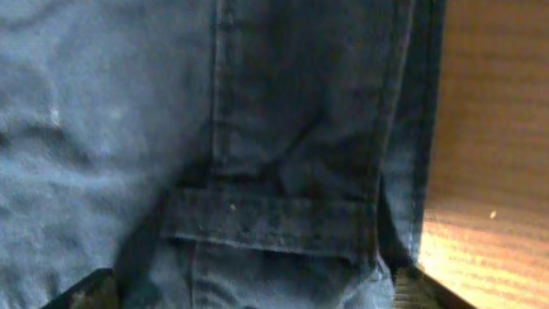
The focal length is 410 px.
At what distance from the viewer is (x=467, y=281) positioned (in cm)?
11.7

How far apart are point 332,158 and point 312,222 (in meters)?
0.016

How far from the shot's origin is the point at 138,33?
9.3 cm

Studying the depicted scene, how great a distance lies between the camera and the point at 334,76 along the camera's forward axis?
94 mm

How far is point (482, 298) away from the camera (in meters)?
0.117

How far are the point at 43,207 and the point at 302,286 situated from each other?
6.8 centimetres

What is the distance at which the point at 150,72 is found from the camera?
3.74 inches

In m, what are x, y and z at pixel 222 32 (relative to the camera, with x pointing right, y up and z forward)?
(-0.012, 0.028, 0.092)

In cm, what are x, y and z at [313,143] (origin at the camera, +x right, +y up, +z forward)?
(0.9, 0.3, 9.7)

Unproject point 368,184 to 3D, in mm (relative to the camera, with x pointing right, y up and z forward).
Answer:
(22, -7, 98)

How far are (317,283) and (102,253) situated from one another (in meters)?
0.055

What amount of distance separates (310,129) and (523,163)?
55mm

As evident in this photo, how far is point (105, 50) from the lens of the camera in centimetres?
9.4

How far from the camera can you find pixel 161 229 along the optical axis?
0.099 metres

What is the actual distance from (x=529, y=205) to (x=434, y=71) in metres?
0.043

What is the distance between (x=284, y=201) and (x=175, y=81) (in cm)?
3.8

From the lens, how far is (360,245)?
0.096 meters

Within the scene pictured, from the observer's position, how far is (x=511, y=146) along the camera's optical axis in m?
0.104
